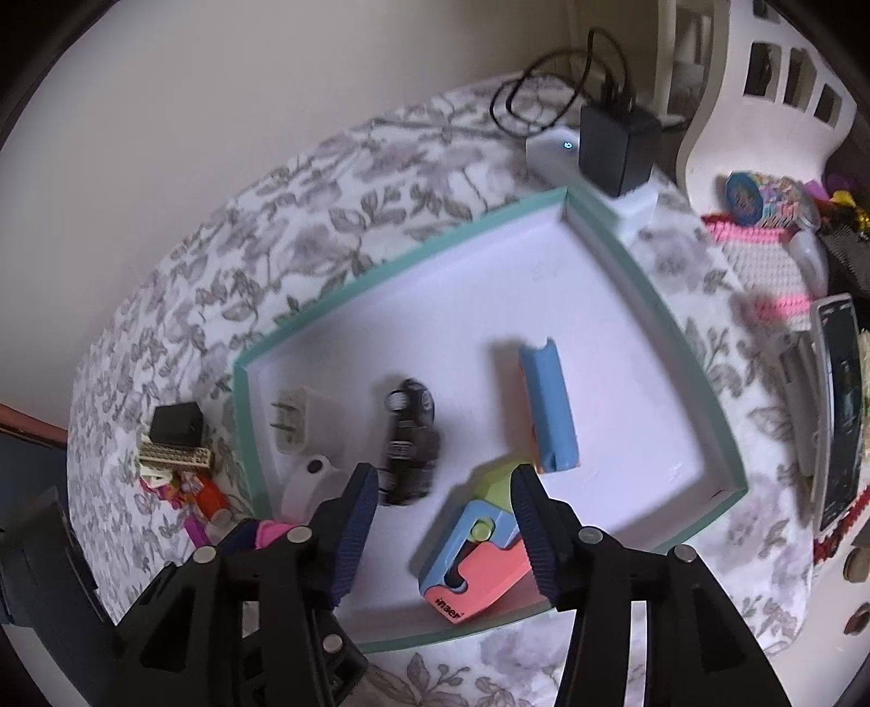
need width of the black toy car @ <415, 442> 2.9 centimetres
How long does the black toy car @ <415, 442> measure from end to end? 6.8 centimetres
Find the depth of the black toy car @ <415, 442>. 17.3 centimetres
